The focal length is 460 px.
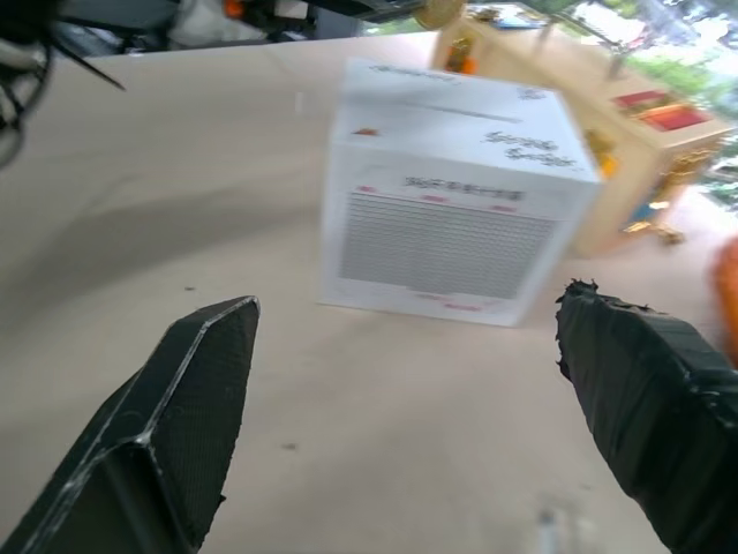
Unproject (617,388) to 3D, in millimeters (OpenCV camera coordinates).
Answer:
(44, 19, 77)

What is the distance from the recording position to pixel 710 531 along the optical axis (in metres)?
0.061

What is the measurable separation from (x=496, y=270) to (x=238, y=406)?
256 millimetres

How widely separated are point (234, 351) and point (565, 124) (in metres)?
0.292

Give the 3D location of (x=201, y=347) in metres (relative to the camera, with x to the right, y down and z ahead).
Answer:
(-0.026, 0.011, 0.073)

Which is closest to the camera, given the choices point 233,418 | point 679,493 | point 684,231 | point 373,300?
point 679,493

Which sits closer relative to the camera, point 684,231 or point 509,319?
point 509,319

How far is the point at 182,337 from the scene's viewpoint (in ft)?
0.239

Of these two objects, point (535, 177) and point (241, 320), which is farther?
point (535, 177)

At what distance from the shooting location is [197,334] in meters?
0.074

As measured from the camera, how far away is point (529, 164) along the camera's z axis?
26.5 centimetres

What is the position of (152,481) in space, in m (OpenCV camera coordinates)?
(-0.028, 0.028, 0.061)

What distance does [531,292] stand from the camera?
0.327 meters

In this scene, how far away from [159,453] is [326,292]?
281 mm

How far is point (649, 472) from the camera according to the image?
7.0 cm

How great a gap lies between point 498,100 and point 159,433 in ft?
1.025

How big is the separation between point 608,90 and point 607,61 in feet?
0.192

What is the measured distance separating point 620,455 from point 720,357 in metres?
0.023

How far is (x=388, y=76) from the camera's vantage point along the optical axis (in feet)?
1.030

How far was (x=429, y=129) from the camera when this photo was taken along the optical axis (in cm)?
27.6

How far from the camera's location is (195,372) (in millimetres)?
70

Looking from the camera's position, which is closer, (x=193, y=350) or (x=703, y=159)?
(x=193, y=350)

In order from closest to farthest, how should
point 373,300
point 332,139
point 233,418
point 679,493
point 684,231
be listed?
point 679,493, point 233,418, point 332,139, point 373,300, point 684,231
